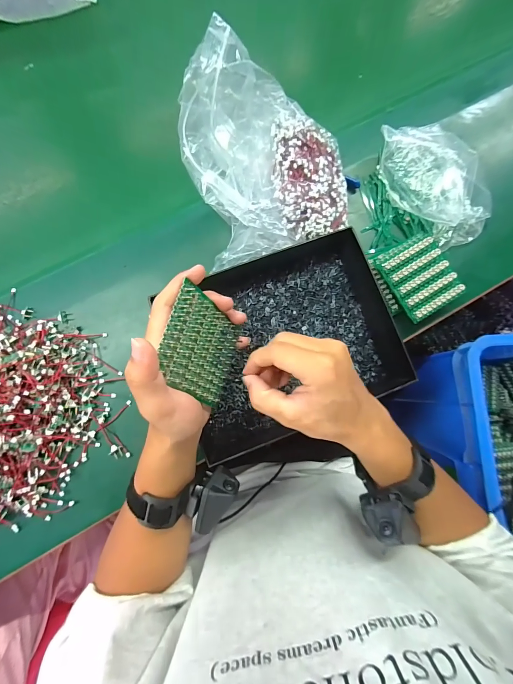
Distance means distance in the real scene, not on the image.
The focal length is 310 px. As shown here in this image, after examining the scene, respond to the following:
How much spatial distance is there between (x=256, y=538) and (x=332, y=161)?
17.77 inches

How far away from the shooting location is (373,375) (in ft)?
1.243

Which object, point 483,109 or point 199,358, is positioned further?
point 483,109

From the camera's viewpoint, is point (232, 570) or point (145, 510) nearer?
point (145, 510)

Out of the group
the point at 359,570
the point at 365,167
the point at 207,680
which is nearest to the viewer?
the point at 207,680

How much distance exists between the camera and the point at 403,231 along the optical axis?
424 mm

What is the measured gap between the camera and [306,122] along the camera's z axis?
0.355 meters

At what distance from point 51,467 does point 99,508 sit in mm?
75

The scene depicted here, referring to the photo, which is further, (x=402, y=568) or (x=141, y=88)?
(x=141, y=88)

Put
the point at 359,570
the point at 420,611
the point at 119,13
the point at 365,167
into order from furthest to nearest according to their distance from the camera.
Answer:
1. the point at 119,13
2. the point at 365,167
3. the point at 359,570
4. the point at 420,611

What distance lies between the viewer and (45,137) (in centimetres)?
51.4

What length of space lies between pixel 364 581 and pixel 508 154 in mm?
607

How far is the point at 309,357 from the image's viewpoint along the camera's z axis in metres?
0.226

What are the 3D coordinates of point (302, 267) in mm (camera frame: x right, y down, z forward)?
(57, -92, 377)

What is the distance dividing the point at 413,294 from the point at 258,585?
1.171ft

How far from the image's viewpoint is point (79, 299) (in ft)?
1.285

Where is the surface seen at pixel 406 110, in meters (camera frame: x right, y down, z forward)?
(0.220, -0.341, 0.452)

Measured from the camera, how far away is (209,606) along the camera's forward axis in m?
0.257

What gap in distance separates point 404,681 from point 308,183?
16.19 inches

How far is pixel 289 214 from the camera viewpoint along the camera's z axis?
0.343m

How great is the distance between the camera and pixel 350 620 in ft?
0.716

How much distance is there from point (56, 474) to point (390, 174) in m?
0.565

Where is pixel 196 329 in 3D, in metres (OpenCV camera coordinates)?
(-0.049, -0.010, 0.252)
